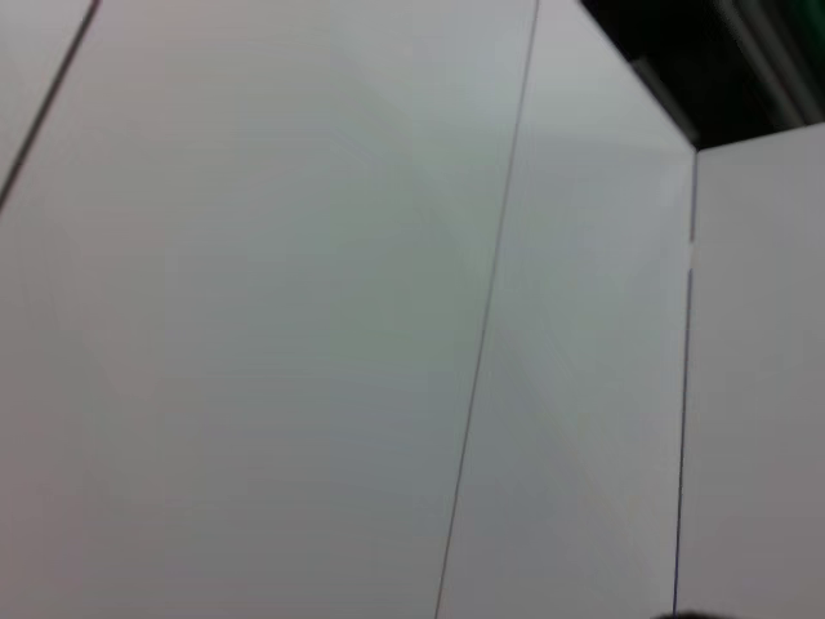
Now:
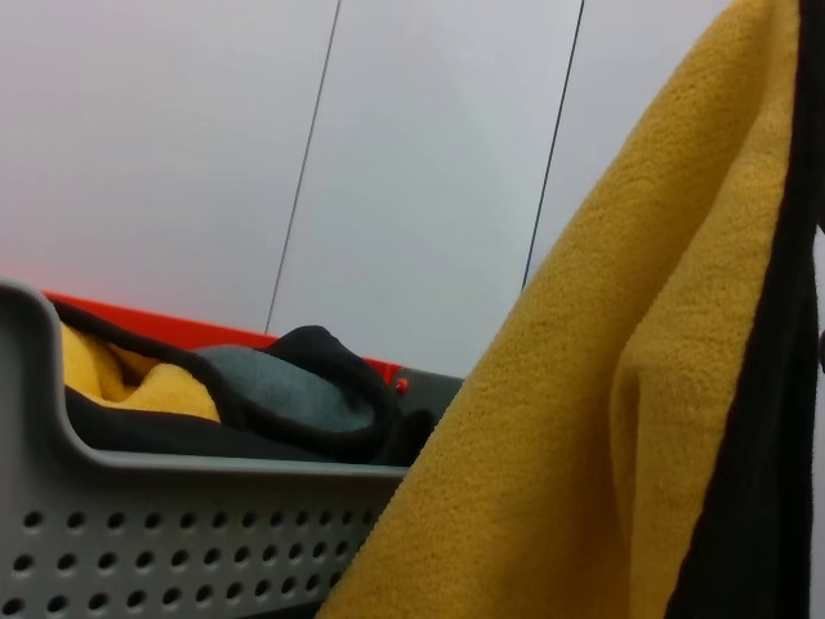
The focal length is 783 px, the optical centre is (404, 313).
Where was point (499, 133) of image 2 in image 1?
[623, 508]
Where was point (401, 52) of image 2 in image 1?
[524, 447]
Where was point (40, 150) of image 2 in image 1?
[212, 597]
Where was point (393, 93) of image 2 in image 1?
[520, 486]
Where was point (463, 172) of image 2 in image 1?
[593, 553]
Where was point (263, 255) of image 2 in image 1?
out of view
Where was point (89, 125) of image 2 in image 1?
[255, 566]
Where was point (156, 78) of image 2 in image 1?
[313, 511]
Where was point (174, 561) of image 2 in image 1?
out of view
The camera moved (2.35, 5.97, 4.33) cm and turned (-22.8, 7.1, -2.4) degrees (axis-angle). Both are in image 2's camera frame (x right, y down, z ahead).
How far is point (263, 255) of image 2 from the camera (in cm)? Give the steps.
Same point in image 1: out of view, so can't triangulate
Depth by eye ~ 57.4 cm
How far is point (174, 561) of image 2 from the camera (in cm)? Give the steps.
Same point in image 1: out of view, so can't triangulate
Depth by eye ~ 21.3 cm
